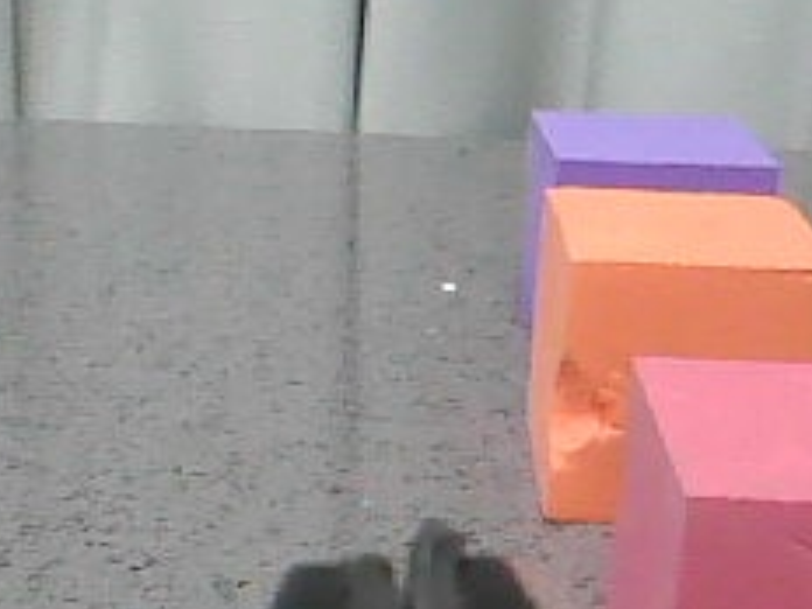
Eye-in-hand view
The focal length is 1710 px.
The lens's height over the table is 17 centimeters.
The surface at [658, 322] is 5 centimeters above the table.
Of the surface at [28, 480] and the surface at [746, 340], the surface at [28, 480] is lower.
